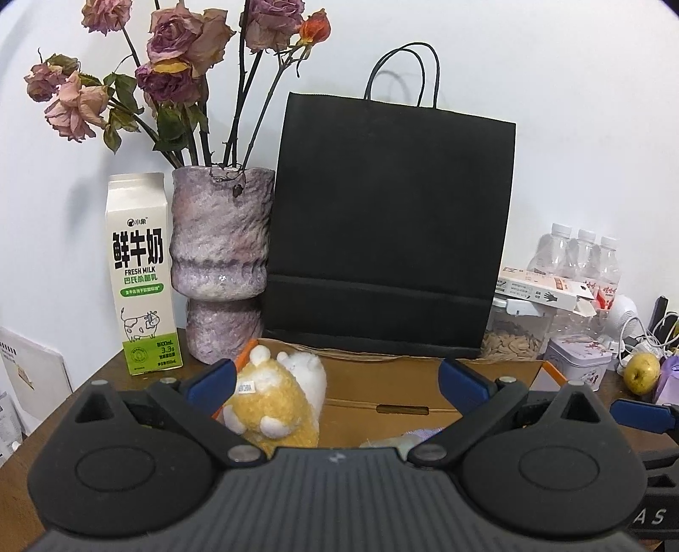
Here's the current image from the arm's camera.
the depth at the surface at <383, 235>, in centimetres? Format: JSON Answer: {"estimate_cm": 32.0}
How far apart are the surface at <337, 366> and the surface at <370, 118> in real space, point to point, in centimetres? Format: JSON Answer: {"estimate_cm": 25.3}
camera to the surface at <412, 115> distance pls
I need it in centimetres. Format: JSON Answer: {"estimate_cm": 28.7}
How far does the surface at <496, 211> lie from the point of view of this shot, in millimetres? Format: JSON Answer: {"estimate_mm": 297}
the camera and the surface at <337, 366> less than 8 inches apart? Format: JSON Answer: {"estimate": false}
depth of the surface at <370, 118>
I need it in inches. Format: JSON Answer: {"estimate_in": 11.5}
